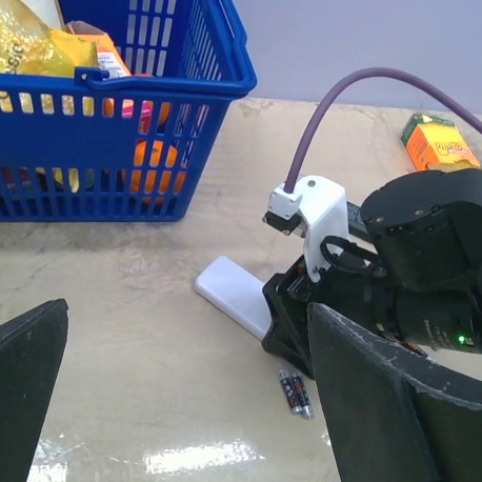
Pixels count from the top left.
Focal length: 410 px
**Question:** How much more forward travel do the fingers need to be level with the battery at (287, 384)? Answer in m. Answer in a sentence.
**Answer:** The remaining forward travel before the fingers are even with the battery at (287, 384) is 0.079 meters.

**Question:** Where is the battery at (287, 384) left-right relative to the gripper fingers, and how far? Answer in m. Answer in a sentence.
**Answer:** The TCP must translate sideways to align with the battery at (287, 384), by 0.085 meters to the right.

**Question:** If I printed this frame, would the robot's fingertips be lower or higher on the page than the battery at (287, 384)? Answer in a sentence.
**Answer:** In the frame, the robot's fingertips appear higher than the battery at (287, 384).

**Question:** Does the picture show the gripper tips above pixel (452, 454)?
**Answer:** Yes.

